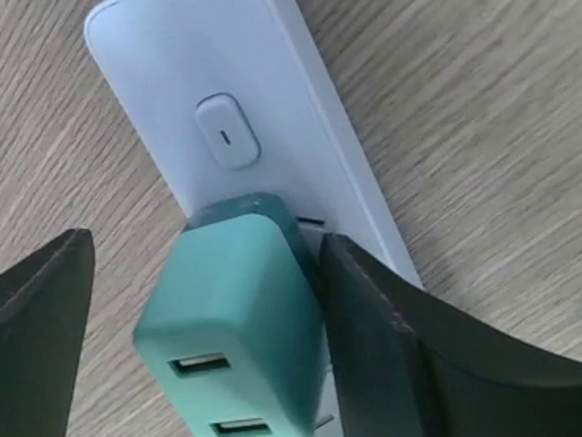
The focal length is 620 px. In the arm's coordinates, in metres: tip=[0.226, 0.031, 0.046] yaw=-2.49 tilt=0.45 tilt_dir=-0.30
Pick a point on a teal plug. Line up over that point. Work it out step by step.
Teal plug: at (229, 335)
Spot straight below the gripper: (203, 247)
Gap right in the picture: about 0.015 m
Gap up in the picture: about 0.005 m (measured parallel to the ground, though from here the point appears below the landing spot)
Picture right, in the arm's axes = (cos(yaw), sin(yaw)) = (cos(-2.49), sin(-2.49)) = (-0.795, -0.606)
Picture up, in the arm's axes = (-sin(yaw), cos(yaw)) = (0.606, -0.795)
Move = gap right * picture right + gap up * picture up = 0.015 * (-0.795, -0.606) + 0.005 * (0.606, -0.795) = (-0.009, -0.013) m
New position = tip + move = (0.226, 0.031) + (-0.009, -0.013) = (0.217, 0.018) m
Distance to move = sqrt((-0.009)^2 + (-0.013)^2) = 0.016 m
Already lined up (within 0.02 m)? 0.016 < 0.02, so yes
